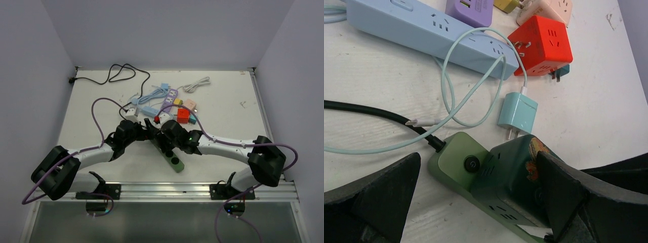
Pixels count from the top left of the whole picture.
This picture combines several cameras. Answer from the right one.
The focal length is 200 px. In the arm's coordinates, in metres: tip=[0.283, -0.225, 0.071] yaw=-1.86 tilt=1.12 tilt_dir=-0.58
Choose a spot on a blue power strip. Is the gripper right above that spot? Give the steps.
Blue power strip: pixel (425, 27)
Where the gripper would land: (462, 156)
Offset right in the image ~ -0.040 m
Offset up in the image ~ 0.112 m
Image right, in the arm's axes = (cos(yaw), sin(yaw)) = (cos(-1.86), sin(-1.86)) = (-0.285, -0.958)
Image up, in the arm's axes = (-sin(yaw), cos(yaw)) = (0.958, -0.285)
Move = offset right * image right + offset up * image up = -0.040 * (-0.285, -0.958) + 0.112 * (0.958, -0.285) = (0.119, 0.006) m
Goal = tip + move = (0.283, -0.225) + (0.119, 0.006) = (0.402, -0.219) m
Distance to move = sqrt(0.119**2 + 0.006**2) = 0.119 m
Lined up (within 0.02 m)? 0.119 >= 0.02, so no
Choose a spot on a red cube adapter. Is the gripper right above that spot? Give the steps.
Red cube adapter: pixel (542, 45)
Where the gripper would land: (462, 156)
Offset right in the image ~ 0.094 m
Offset up in the image ~ 0.132 m
Image right, in the arm's axes = (cos(yaw), sin(yaw)) = (cos(-1.86), sin(-1.86)) = (-0.285, -0.958)
Image up, in the arm's axes = (-sin(yaw), cos(yaw)) = (0.958, -0.285)
Move = offset right * image right + offset up * image up = 0.094 * (-0.285, -0.958) + 0.132 * (0.958, -0.285) = (0.100, -0.128) m
Goal = tip + move = (0.283, -0.225) + (0.100, -0.128) = (0.383, -0.353) m
Distance to move = sqrt(0.100**2 + (-0.128)**2) = 0.162 m
Lined up (within 0.02 m)? 0.162 >= 0.02, so no
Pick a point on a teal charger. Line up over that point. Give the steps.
Teal charger: pixel (518, 114)
Where the gripper would land: (462, 156)
Offset right in the image ~ 0.077 m
Offset up in the image ~ 0.052 m
Image right, in the arm's axes = (cos(yaw), sin(yaw)) = (cos(-1.86), sin(-1.86)) = (-0.285, -0.958)
Image up, in the arm's axes = (-sin(yaw), cos(yaw)) = (0.958, -0.285)
Move = offset right * image right + offset up * image up = 0.077 * (-0.285, -0.958) + 0.052 * (0.958, -0.285) = (0.028, -0.089) m
Goal = tip + move = (0.283, -0.225) + (0.028, -0.089) = (0.311, -0.314) m
Distance to move = sqrt(0.028**2 + (-0.089)**2) = 0.093 m
Lined up to begin with (within 0.02 m)? 0.093 >= 0.02, so no
